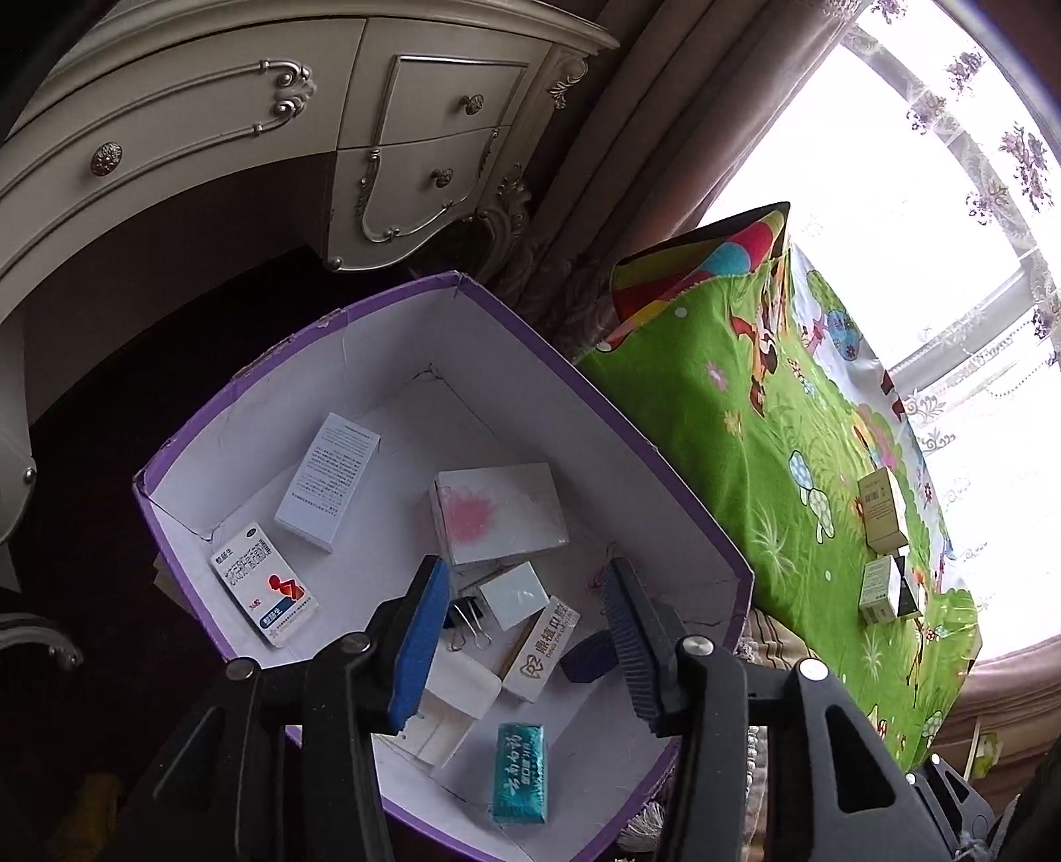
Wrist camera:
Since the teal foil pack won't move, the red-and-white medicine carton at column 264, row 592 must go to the right in the image to meet it.
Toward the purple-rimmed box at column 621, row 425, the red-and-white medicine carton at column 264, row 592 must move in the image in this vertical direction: up.
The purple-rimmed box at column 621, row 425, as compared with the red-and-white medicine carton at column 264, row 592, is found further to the right in the image.
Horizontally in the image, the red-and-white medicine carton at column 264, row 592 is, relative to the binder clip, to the left.
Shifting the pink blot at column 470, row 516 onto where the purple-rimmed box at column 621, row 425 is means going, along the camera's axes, 9.8cm right, 6.0cm up and 1.9cm back.
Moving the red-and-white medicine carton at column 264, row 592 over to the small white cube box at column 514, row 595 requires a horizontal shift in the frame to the right.
